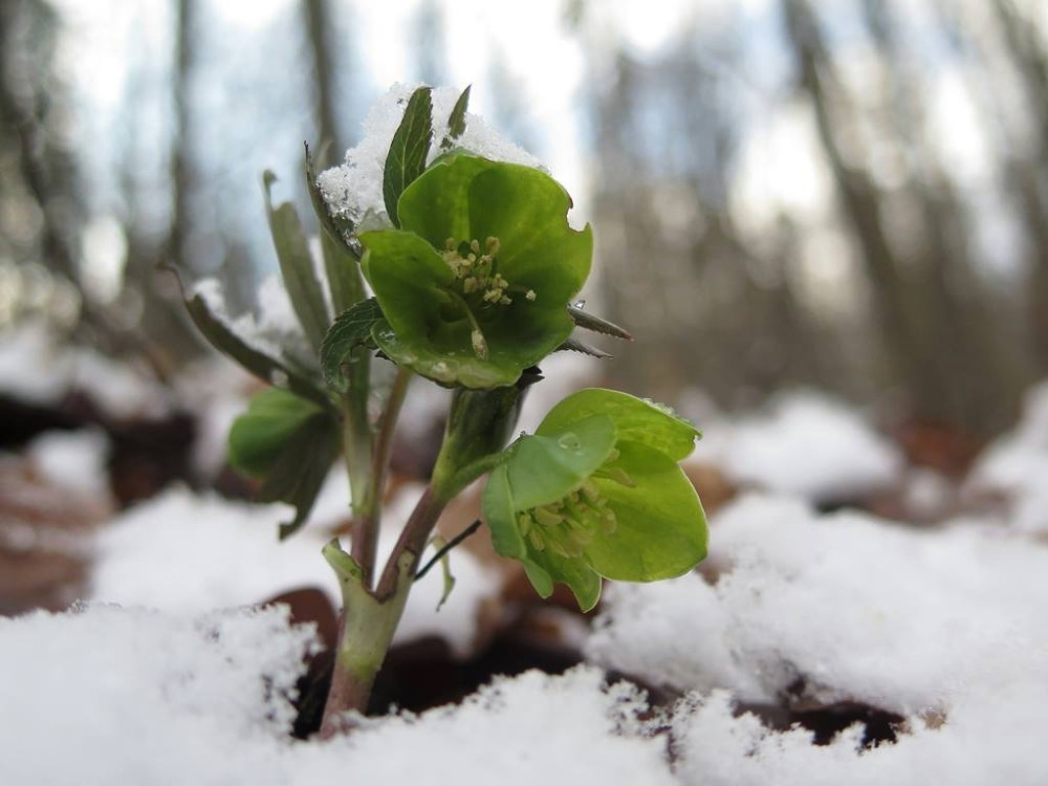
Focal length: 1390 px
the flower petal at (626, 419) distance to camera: 26.2 cm
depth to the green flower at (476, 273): 26.8 cm
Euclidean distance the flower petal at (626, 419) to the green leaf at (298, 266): 8.2 cm
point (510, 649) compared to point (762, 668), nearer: point (762, 668)
